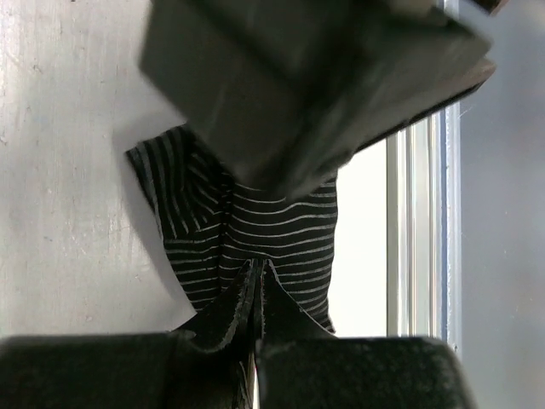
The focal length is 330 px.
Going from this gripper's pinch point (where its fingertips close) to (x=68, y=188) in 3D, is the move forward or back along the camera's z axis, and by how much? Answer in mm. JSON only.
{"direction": "back", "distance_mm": 19}

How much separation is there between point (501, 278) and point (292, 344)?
39.3 centimetres

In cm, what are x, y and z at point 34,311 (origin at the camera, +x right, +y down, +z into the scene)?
(-9.1, 3.9, 12.2)

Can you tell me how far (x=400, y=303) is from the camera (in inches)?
9.88

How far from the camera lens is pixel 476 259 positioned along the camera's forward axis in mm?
313

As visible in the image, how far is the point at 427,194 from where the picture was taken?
27.1 cm

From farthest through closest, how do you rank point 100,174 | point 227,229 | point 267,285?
point 227,229 > point 100,174 > point 267,285

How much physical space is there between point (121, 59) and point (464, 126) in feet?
0.95

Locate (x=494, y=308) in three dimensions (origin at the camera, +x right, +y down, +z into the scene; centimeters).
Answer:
(22.0, 10.2, 33.4)

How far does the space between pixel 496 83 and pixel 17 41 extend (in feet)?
1.31

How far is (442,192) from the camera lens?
0.28 m

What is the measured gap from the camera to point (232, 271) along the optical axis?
0.16 metres

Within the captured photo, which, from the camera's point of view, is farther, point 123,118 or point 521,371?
point 521,371

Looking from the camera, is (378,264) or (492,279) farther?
(492,279)

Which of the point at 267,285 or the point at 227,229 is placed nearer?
the point at 267,285

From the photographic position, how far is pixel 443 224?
0.919ft

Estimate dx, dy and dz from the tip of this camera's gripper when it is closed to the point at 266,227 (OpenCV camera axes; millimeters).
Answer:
(3, -15, 12)

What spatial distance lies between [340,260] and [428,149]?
13.1 centimetres

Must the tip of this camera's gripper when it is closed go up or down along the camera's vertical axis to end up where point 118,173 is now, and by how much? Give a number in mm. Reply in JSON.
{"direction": "up", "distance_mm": 39}

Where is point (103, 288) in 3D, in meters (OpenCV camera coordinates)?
(-0.072, 0.033, 0.136)

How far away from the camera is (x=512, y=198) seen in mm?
362

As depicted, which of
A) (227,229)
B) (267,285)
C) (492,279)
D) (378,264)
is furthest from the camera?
(492,279)

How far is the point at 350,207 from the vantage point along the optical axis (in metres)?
0.22

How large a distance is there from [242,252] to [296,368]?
0.13 m

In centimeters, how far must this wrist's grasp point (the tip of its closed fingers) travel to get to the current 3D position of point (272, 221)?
2.2

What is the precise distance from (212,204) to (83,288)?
2.47 inches

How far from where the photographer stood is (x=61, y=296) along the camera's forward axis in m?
0.13
